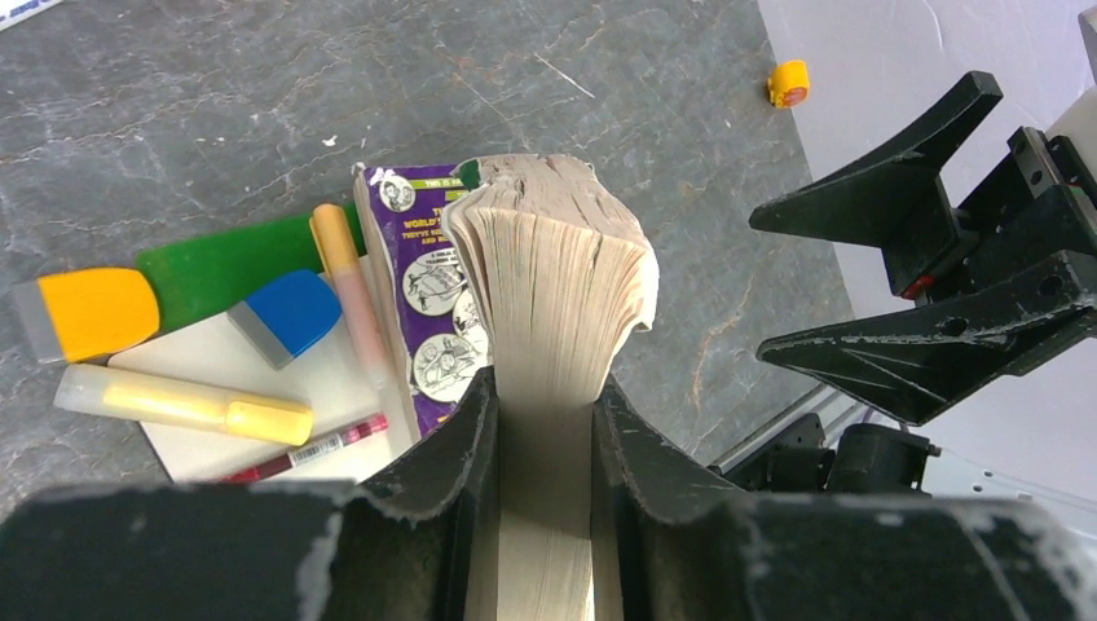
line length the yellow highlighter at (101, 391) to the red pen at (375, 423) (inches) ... 5.5
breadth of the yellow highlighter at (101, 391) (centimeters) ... 2.4
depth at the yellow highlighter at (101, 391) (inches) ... 10.9
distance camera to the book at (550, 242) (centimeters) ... 11.0
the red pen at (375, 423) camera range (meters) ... 0.349
